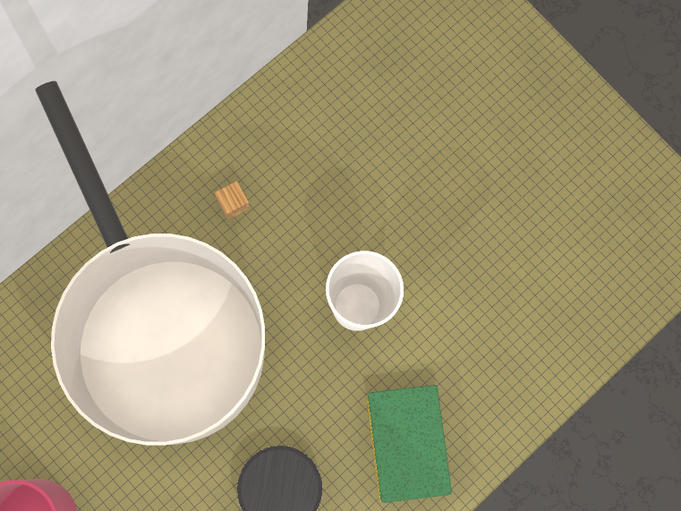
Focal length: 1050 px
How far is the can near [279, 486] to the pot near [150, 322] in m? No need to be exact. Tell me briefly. I'd say 0.22 m.
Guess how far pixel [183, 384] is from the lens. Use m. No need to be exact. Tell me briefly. 1.08 m from the camera.
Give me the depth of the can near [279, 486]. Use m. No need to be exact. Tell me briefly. Depth: 1.04 m.
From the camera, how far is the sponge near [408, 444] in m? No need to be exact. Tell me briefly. Estimated at 1.06 m.
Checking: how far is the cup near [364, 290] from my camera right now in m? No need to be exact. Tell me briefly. The cup near [364, 290] sits about 1.11 m away.
